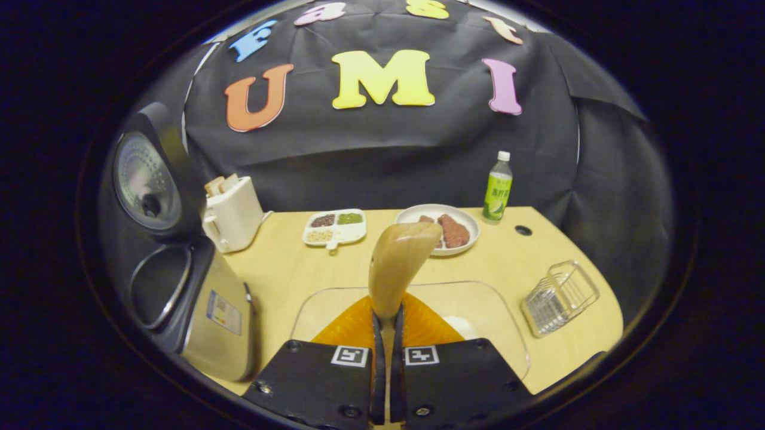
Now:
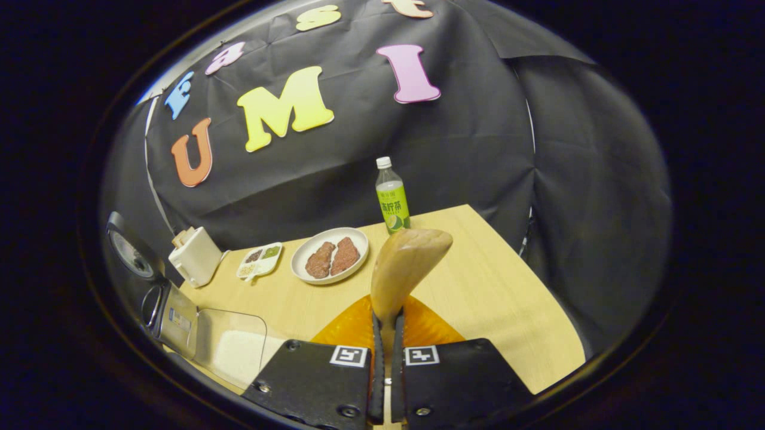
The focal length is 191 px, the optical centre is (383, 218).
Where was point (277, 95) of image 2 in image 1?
[382, 64]
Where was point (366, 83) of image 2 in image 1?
[468, 84]
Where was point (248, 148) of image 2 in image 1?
[336, 104]
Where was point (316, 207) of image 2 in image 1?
[394, 182]
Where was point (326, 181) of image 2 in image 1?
[413, 158]
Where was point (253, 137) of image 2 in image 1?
[345, 95]
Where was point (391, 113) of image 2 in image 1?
[482, 115]
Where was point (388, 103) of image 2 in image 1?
[483, 107]
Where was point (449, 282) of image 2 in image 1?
[543, 257]
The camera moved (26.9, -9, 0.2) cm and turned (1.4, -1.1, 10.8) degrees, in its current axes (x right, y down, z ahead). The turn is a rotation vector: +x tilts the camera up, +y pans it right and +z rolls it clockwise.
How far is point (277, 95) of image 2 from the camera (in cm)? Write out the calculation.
Same point in image 1: (382, 64)
Lens distortion: too large to triangulate
Depth ≈ 47.0 cm
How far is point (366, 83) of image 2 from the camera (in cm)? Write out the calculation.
Same point in image 1: (468, 84)
Lens distortion: too large to triangulate
Depth ≈ 48.6 cm
